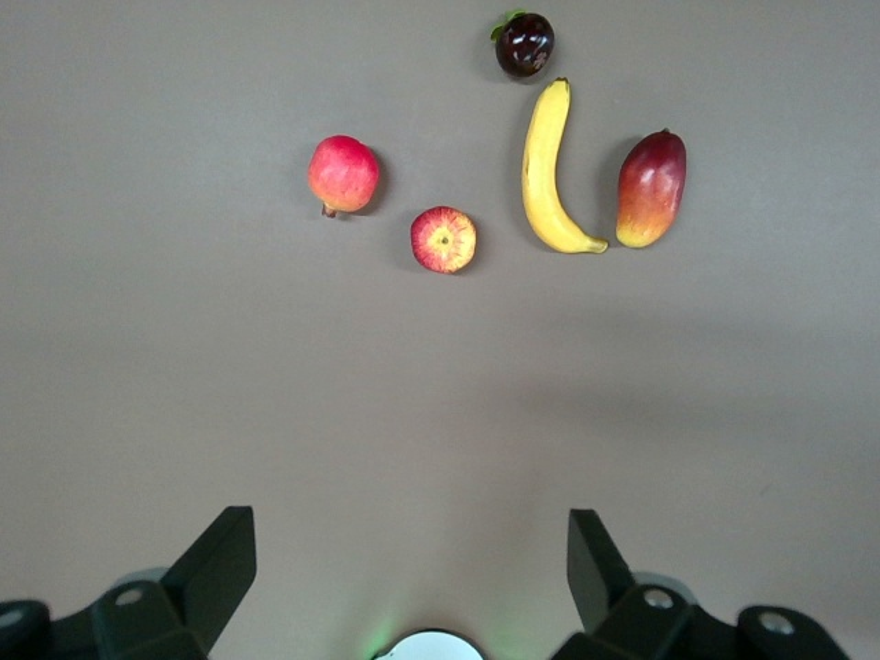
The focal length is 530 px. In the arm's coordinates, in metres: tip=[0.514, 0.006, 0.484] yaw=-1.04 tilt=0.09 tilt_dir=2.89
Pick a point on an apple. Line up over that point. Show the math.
Apple: pixel (443, 241)
Where the gripper would land: (462, 325)
Offset right in the picture: about -0.017 m
Offset up in the picture: about 0.099 m
Picture right, in the arm's axes = (cos(yaw), sin(yaw)) = (cos(-1.04), sin(-1.04)) = (0.506, -0.862)
Picture up, in the arm's axes = (-sin(yaw), cos(yaw)) = (0.862, 0.506)
Move = offset right * picture right + offset up * picture up = -0.017 * (0.506, -0.862) + 0.099 * (0.862, 0.506) = (0.077, 0.065) m
New position = tip + move = (0.514, 0.006) + (0.077, 0.065) = (0.591, 0.071) m
Length of the move = sqrt(0.077^2 + 0.065^2) = 0.101 m
Already lined up (within 0.02 m)? 0.101 >= 0.02, so no
